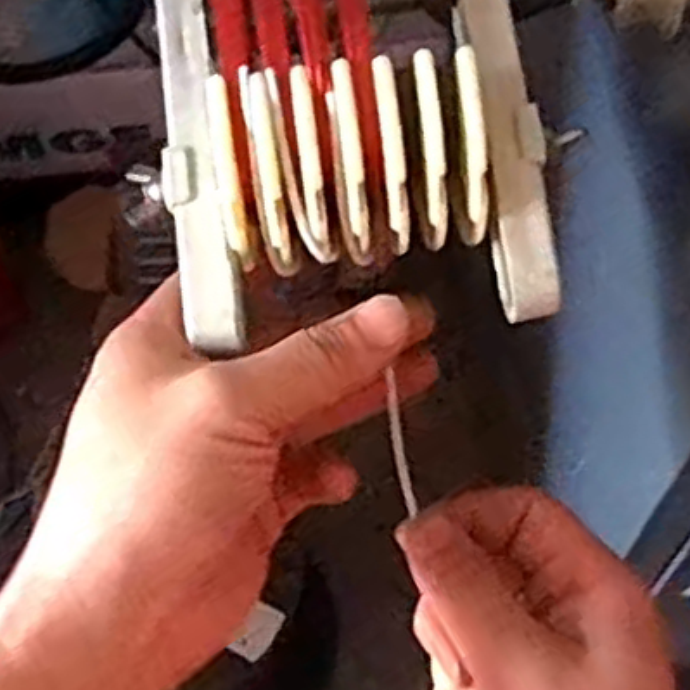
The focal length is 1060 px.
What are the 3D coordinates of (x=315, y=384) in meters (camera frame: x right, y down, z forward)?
(-0.008, 0.010, 0.287)

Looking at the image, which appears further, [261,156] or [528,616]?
[528,616]

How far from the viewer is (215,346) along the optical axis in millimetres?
303

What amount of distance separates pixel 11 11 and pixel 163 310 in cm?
62.4

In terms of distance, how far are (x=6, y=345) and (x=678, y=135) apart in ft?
2.462

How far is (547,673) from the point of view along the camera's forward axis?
1.017 feet

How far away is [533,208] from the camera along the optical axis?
0.312 m

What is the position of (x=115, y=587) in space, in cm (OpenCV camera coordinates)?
(-5.4, 5.7, 25.5)

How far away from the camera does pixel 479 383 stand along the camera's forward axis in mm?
1063

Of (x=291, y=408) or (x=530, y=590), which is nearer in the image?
(x=291, y=408)

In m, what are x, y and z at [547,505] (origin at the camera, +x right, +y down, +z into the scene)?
(0.067, 0.052, 0.353)

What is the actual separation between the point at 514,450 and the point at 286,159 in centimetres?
80.8

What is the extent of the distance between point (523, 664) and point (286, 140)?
165mm

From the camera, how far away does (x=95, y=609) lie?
25.2 cm

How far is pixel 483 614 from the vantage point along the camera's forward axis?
328mm

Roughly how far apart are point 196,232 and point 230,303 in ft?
0.076

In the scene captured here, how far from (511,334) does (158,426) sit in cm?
78.6

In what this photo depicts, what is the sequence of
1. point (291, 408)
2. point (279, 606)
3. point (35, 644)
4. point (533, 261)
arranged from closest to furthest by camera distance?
1. point (35, 644)
2. point (291, 408)
3. point (533, 261)
4. point (279, 606)

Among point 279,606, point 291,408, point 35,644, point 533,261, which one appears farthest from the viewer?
point 279,606

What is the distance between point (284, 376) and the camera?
0.929 ft

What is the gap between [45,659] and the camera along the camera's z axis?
0.795 feet

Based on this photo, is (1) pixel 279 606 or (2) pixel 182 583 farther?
(1) pixel 279 606

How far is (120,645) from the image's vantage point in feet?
0.839
